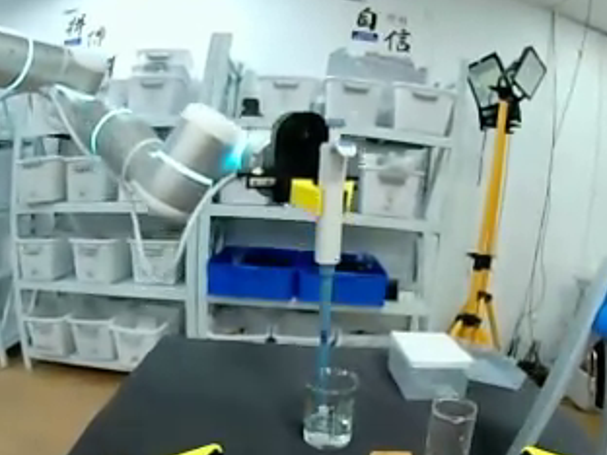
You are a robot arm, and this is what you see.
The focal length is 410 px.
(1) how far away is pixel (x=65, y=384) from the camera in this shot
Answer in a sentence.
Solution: Pixel (x=65, y=384) appears at a camera distance of 1896 mm.
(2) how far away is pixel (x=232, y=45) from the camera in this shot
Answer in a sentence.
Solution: Pixel (x=232, y=45) appears at a camera distance of 2364 mm.
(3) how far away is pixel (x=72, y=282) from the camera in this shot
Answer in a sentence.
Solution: Pixel (x=72, y=282) appears at a camera distance of 1979 mm.
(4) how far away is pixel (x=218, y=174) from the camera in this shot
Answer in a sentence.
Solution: Pixel (x=218, y=174) appears at a camera distance of 620 mm.
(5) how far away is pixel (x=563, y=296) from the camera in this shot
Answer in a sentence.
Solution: Pixel (x=563, y=296) appears at a camera distance of 2402 mm.
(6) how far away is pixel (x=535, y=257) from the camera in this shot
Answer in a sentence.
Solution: Pixel (x=535, y=257) appears at a camera distance of 2398 mm.
